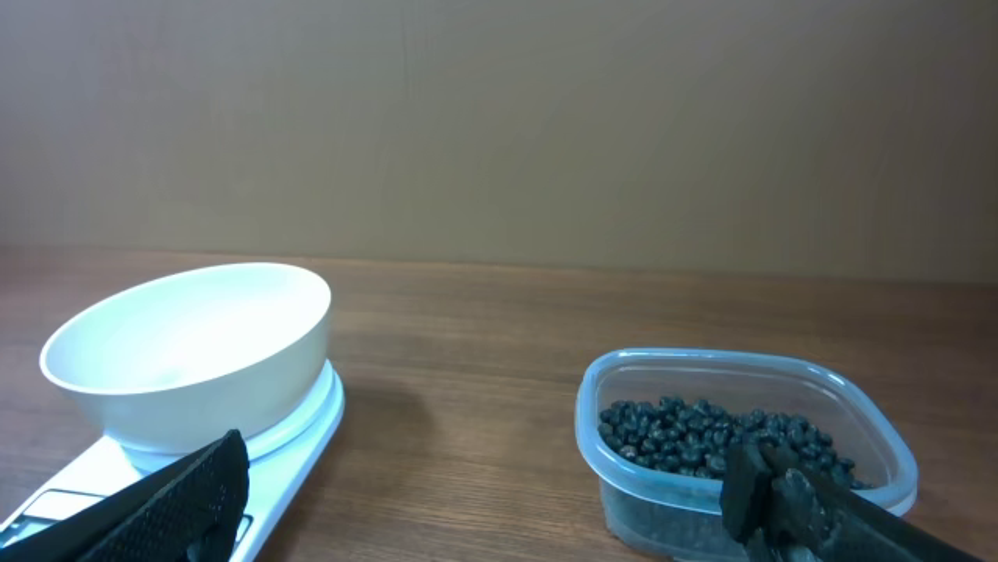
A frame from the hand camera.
Is a rightward sweep from the image centre the one that risks meeting the white scale at (x=286, y=447)? No
Of two statements, 'the white scale at (x=286, y=447) is left of the centre' and 'the white scale at (x=286, y=447) is right of the centre', which is true, the second or the first? The first
